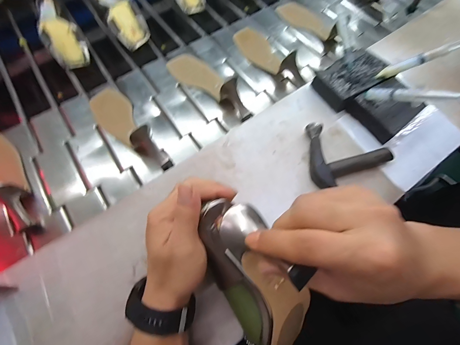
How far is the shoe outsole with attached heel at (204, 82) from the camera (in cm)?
50.3
